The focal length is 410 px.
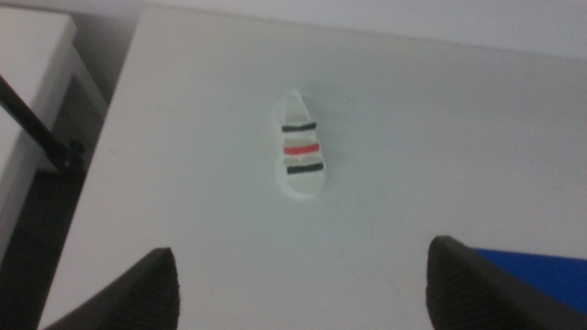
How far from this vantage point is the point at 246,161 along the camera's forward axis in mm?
497

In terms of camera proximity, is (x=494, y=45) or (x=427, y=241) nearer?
(x=427, y=241)

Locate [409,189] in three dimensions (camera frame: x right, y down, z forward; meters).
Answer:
(0.139, 0.029, 0.498)

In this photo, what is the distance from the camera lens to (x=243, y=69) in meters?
0.56

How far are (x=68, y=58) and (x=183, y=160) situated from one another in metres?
0.24

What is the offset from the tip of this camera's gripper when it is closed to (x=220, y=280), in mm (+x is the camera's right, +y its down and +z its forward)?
(-79, 88, 310)

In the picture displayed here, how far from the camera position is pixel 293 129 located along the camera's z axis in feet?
1.64

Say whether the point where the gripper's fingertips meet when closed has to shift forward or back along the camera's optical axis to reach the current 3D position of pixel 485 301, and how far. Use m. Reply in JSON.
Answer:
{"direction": "back", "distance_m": 0.032}

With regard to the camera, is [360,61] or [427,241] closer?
[427,241]

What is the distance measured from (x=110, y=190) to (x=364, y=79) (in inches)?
13.93

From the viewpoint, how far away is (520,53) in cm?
62.5

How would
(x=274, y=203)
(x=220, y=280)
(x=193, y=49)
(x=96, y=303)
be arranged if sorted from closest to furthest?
1. (x=96, y=303)
2. (x=220, y=280)
3. (x=274, y=203)
4. (x=193, y=49)

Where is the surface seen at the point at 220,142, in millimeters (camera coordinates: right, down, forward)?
(-88, -28, 505)

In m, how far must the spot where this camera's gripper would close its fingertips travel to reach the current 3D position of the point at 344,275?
0.34

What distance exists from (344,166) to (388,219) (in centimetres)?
8.2

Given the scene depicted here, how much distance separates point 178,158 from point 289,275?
188 millimetres

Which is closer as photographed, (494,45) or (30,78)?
(30,78)

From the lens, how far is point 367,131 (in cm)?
53.3

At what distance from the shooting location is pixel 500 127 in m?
0.55

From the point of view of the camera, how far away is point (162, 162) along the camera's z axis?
1.593ft

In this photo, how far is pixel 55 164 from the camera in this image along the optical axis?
0.51 m

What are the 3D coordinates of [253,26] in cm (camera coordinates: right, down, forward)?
(-5.7, -20.1, 60.1)

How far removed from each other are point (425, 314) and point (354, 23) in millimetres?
396

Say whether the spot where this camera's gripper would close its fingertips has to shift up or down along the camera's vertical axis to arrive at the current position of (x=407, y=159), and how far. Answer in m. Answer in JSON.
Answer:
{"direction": "up", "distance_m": 0.038}

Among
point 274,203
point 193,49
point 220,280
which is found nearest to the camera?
point 220,280

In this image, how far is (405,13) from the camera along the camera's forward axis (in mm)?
574

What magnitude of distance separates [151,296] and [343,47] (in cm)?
55.2
